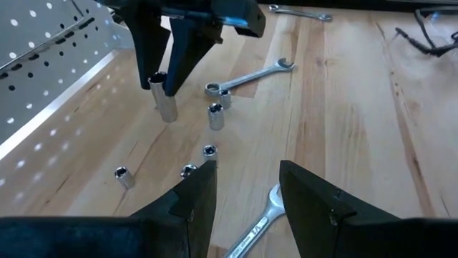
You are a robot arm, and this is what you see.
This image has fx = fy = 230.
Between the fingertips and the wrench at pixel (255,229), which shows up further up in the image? In the image, the fingertips appear further up.
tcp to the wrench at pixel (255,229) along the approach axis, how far Approximately 5 centimeters.
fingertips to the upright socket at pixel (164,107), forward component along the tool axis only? About 15 centimeters along the axis.
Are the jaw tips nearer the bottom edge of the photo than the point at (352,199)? No.
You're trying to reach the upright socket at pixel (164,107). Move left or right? That's left.
